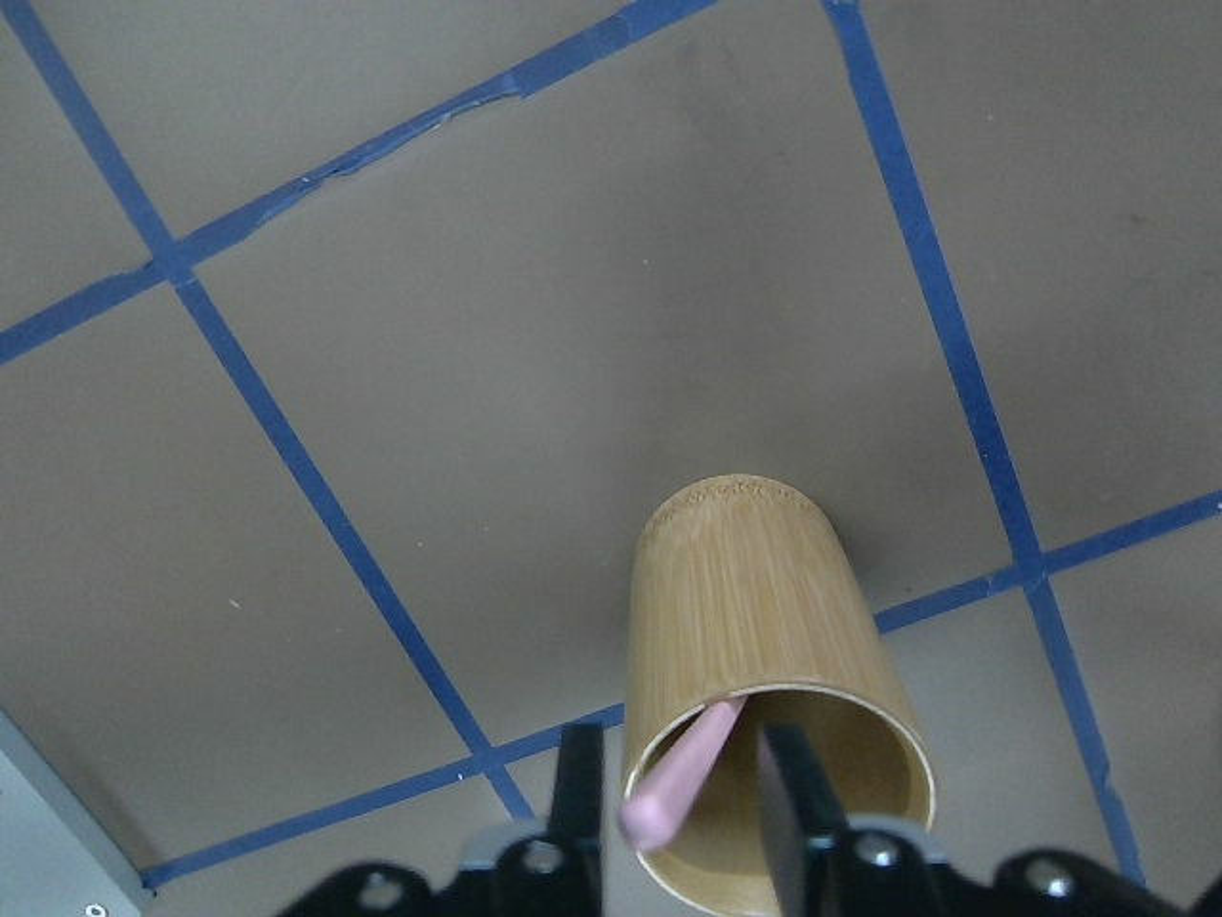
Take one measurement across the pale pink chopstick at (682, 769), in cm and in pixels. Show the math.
True span ≈ 1.0 cm
Endpoints: (663, 756), (703, 783)
Apparent span = √((703 − 663)² + (783 − 756)²) = 48 px
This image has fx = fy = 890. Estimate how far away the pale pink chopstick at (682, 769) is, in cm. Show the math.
Depth = focal length × true span / apparent span = 890 × 1.0 / 48 = 18.5 cm
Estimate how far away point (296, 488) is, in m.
0.340
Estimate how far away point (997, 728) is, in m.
0.365
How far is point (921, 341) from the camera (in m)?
0.307
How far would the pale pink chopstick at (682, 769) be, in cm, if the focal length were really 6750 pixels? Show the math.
Depth = focal length × true span / apparent span = 6750 × 1.0 / 48 = 140.6 cm
